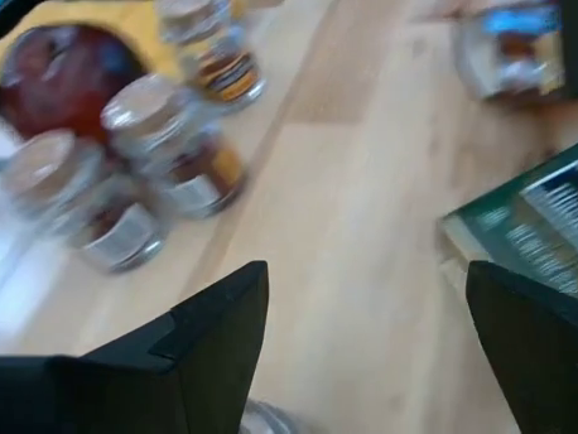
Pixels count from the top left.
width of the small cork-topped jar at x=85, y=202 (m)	0.03
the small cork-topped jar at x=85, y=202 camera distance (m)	0.16
